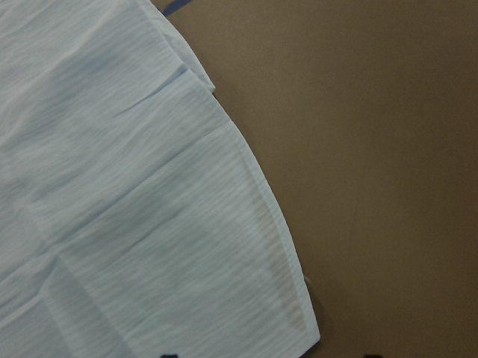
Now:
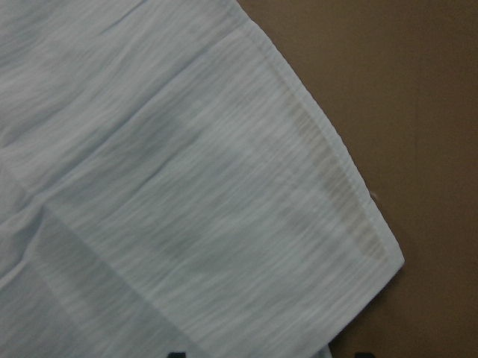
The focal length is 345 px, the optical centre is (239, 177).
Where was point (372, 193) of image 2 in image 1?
[306, 278]
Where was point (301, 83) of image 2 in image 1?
[264, 179]
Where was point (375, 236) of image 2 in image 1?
[301, 314]
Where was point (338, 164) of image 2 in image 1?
[283, 250]
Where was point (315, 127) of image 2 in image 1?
[270, 216]
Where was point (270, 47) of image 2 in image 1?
[244, 144]
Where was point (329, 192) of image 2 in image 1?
[273, 272]
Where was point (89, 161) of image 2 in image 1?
[95, 222]
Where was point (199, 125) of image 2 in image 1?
[181, 204]
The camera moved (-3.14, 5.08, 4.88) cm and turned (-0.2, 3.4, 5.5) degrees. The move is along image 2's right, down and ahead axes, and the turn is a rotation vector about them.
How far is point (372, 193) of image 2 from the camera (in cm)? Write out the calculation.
Match in image 1: (306, 278)
Lens distortion: small
With the camera's turn undone = (306, 278) rotated by (0.2, -3.4, -5.5) degrees = (294, 270)
Shift in x = 294 - 372 = -78 px
Pixels from centre = 294 - 239 = 55 px
Depth = (focal length * move right - pixels from centre * move ahead) / shift = (345 * (-3.14) - 55 * 4.88) / (-78) = (-1083.3 - 268.4) / (-78) = -1351.7 / (-78) = 17.3 cm
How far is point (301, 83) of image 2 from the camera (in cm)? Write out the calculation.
Match in image 1: (264, 179)
Lens distortion: small
With the camera's turn undone = (264, 179) rotated by (0.2, -3.4, -5.5) degrees = (244, 176)
Shift in y = 176 - 83 = 93 px
Pixels from centre = 176 - 177 = -1 px
Depth = (focal length * move down - pixels from centre * move ahead) / shift = (345 * 5.08 - (-1) * 4.88) / 93 = (1752.6 - (-4.88)) / 93 = 1757.48 / 93 = 18.9 cm
